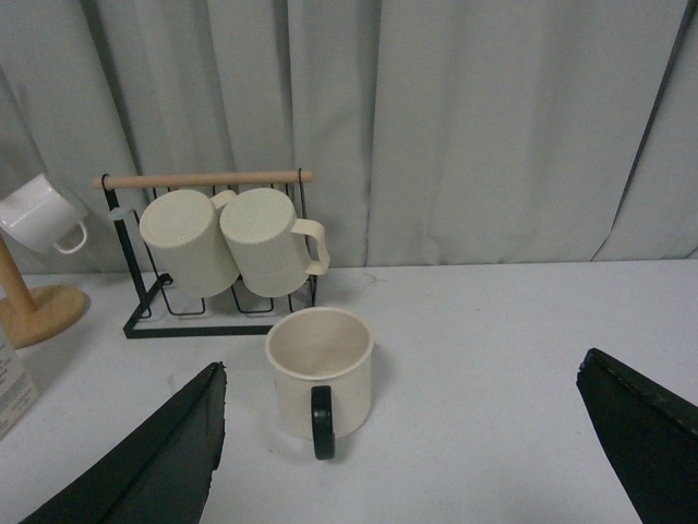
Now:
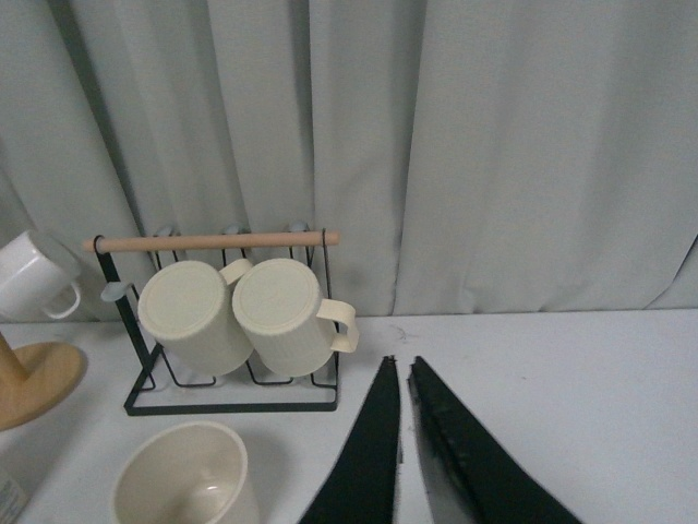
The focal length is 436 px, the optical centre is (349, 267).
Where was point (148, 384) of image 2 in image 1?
[146, 314]
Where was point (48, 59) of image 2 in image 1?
[69, 20]
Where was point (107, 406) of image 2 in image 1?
[108, 332]
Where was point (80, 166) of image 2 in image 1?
[91, 117]
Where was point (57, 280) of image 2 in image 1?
[68, 215]
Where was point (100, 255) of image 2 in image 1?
[107, 191]
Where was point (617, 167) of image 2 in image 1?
[552, 121]
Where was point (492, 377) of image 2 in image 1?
[451, 309]
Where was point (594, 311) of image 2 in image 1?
[547, 263]
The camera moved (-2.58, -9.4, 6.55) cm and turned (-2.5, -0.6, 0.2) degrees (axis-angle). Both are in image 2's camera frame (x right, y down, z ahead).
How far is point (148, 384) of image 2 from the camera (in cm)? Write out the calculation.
In image 1: (146, 314)
Lens distortion: small
With the camera's turn undone = (146, 314) rotated by (2.5, 0.6, -0.2) degrees = (152, 295)
Shift in y = 295 - 384 = -89 px
Pixels from centre = 295 - 267 = 28 px
Depth = (focal length * move down - pixels from centre * move ahead) / shift = (436 * (-9.4) - 28 * 6.55) / (-89) = (-4098.4 - 183.4) / (-89) = -4281.8 / (-89) = 48.1 cm
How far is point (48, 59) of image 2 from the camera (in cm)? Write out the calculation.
In image 1: (69, 20)
Lens distortion: small
With the camera's turn undone = (69, 20) rotated by (2.5, 0.6, -0.2) degrees = (67, -3)
Shift in y = -3 - 59 = -62 px
Pixels from centre = -3 - 267 = -270 px
Depth = (focal length * move down - pixels from centre * move ahead) / shift = (436 * (-9.4) - (-270) * 6.55) / (-62) = (-4098.4 - (-1768.5)) / (-62) = -2329.9 / (-62) = 37.6 cm
